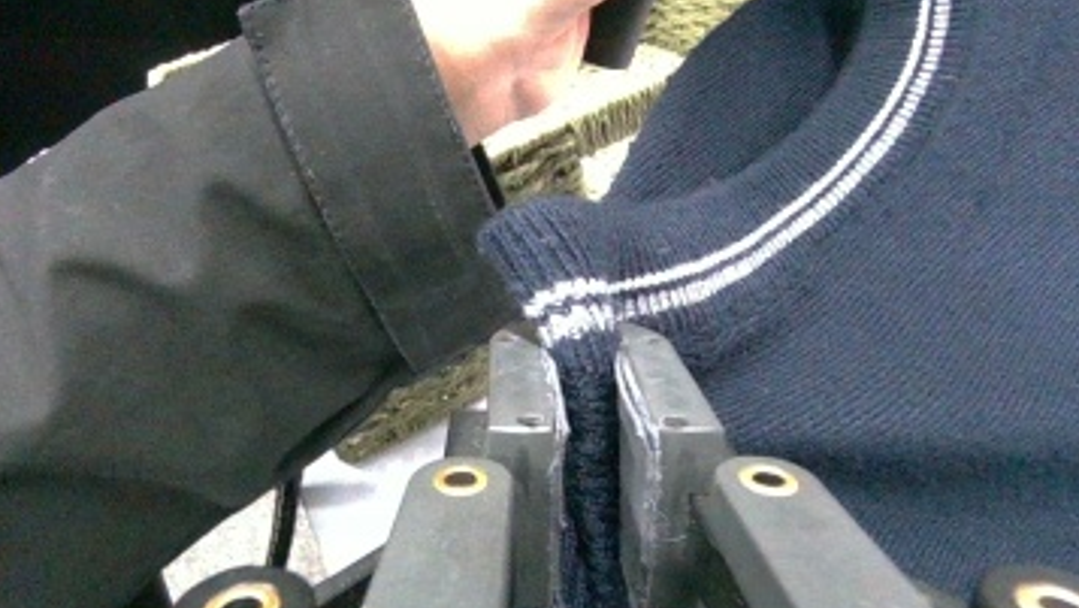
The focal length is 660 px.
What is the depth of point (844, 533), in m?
0.06
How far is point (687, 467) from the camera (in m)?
0.08
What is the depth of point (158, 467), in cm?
16.3
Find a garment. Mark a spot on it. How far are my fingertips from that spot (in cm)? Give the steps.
Where the fingertips would meet: pixel (567, 370), depth: about 11.2 cm
Garment: pixel (161, 304), depth: about 15.2 cm
Forward = object depth - fingertip depth = 15.2 - 11.2 = 4.0 cm
Right of the fingertips: about -9.1 cm
Down from the fingertips: about -1.3 cm
Total distance = sqrt(forward^2 + right^2 + down^2) = sqrt(4.0^2 + (-9.1)^2 + (-1.3)^2) = 10.0 cm
